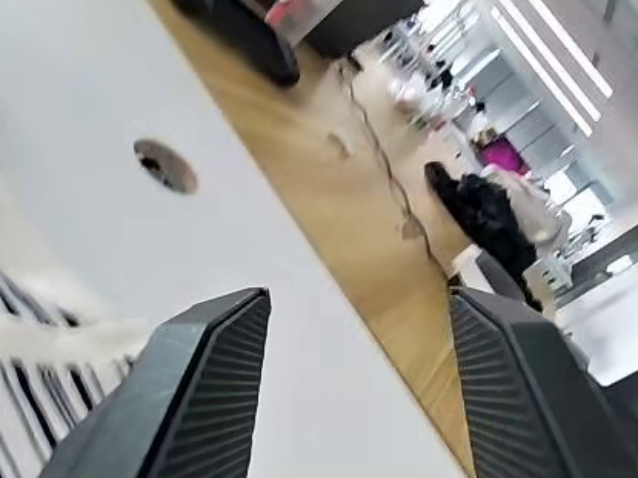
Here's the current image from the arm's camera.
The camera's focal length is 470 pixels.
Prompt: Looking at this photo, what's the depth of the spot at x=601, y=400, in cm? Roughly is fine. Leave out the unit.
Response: 6

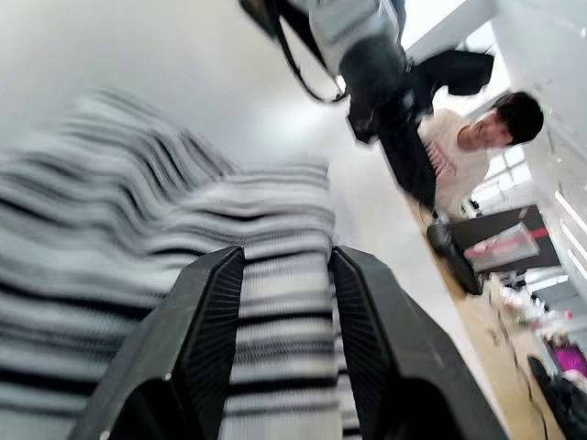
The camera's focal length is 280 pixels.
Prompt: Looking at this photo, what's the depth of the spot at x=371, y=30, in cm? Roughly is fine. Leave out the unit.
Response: 20

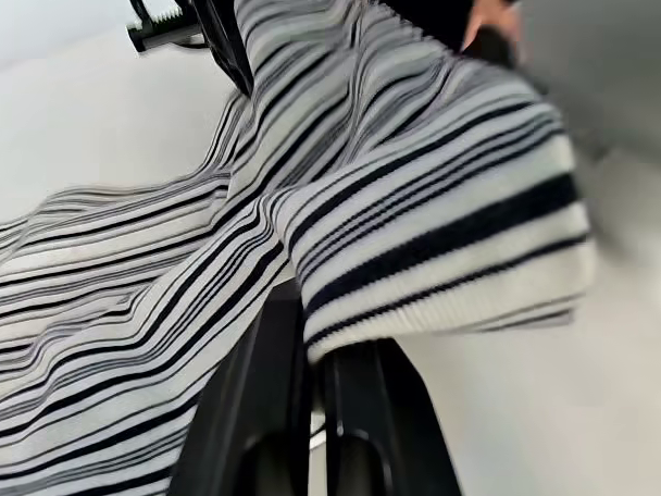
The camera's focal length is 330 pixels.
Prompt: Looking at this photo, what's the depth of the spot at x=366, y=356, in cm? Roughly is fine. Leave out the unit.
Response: 6

